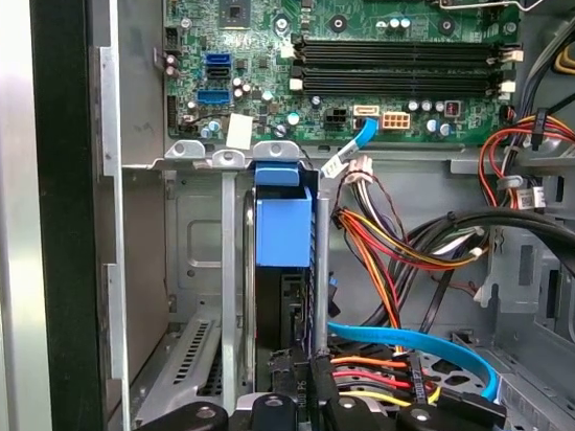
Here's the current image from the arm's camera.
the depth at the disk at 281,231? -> 16.1 cm
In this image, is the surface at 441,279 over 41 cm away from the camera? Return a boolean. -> false
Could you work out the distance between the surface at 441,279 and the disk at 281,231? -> 20.0 cm
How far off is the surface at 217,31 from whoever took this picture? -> 28.7 cm
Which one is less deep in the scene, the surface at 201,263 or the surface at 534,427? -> the surface at 534,427
